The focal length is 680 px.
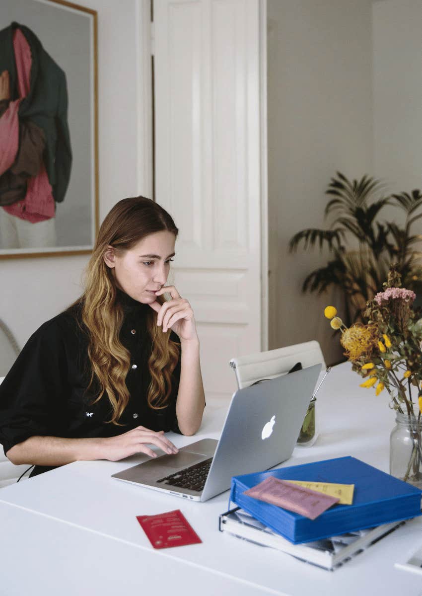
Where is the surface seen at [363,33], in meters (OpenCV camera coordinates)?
(1.33, -2.31, 5.93)

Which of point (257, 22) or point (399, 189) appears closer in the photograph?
point (257, 22)

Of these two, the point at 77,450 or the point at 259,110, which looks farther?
the point at 259,110

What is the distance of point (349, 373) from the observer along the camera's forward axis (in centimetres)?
245

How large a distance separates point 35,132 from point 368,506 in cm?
274

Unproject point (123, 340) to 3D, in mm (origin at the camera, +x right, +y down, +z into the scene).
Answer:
(-229, 113, 1791)

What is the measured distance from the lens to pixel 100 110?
3.80 m

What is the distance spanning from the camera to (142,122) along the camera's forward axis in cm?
396

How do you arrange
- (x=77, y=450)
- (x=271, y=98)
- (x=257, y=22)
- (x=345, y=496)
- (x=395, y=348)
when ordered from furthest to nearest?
(x=271, y=98) → (x=257, y=22) → (x=77, y=450) → (x=395, y=348) → (x=345, y=496)

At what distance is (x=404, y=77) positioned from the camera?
5879 mm

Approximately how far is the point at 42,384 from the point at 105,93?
8.45ft

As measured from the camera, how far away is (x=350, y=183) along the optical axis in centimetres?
577

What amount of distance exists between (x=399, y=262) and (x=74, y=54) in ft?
10.2

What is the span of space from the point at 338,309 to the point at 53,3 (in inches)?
137

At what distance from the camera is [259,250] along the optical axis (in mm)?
3758

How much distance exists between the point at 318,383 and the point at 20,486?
1160 mm

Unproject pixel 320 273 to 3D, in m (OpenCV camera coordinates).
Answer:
(0.84, -0.19, 5.20)

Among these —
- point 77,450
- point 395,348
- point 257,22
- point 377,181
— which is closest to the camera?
point 395,348

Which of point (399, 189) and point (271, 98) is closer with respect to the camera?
point (271, 98)

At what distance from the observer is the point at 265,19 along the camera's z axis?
12.1 feet

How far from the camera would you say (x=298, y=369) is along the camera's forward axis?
5.34ft

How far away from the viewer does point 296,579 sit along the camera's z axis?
981 mm

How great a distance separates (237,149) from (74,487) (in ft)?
9.01
